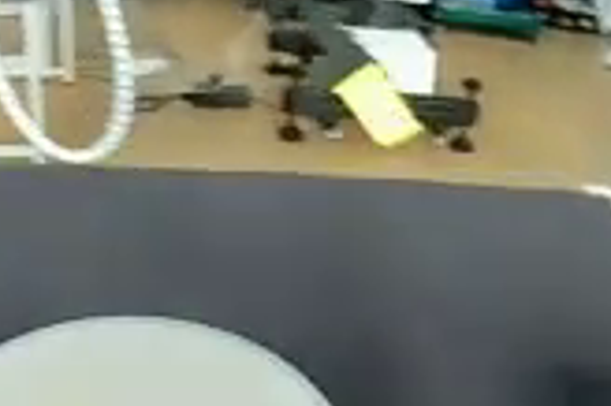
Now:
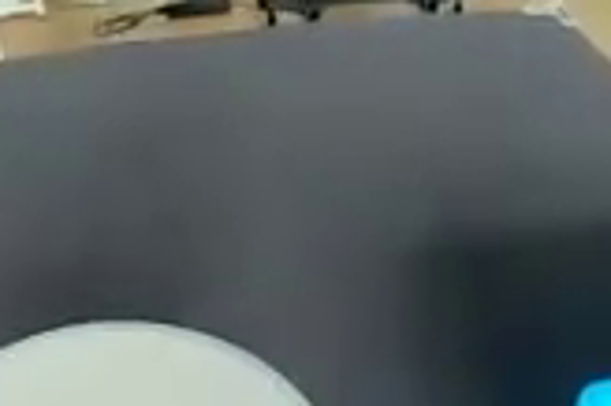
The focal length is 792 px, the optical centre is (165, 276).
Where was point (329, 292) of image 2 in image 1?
[482, 400]
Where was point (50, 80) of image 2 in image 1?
[233, 198]
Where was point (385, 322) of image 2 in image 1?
out of view
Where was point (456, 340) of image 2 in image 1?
out of view
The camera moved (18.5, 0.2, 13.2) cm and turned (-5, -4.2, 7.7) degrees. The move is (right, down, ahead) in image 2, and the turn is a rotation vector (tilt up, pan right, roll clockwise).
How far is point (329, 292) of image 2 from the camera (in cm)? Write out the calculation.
In image 1: (482, 400)
Lens distortion: too large to triangulate
Estimated depth ≈ 36.1 cm
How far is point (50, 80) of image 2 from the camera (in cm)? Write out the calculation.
In image 1: (233, 198)
Lens distortion: too large to triangulate
Estimated depth ≈ 56.8 cm
